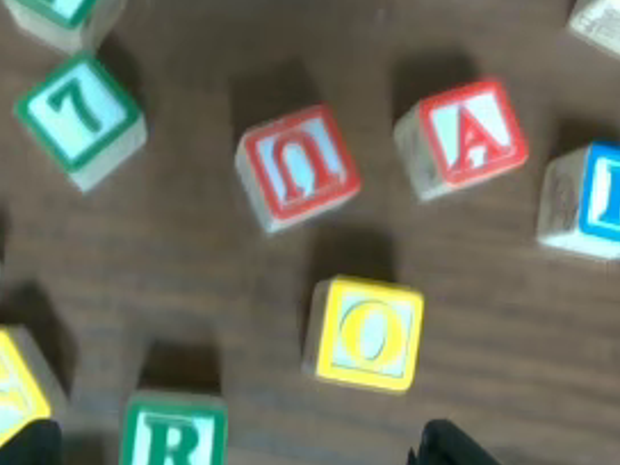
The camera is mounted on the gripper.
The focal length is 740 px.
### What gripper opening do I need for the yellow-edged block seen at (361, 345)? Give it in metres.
Around 0.033 metres.

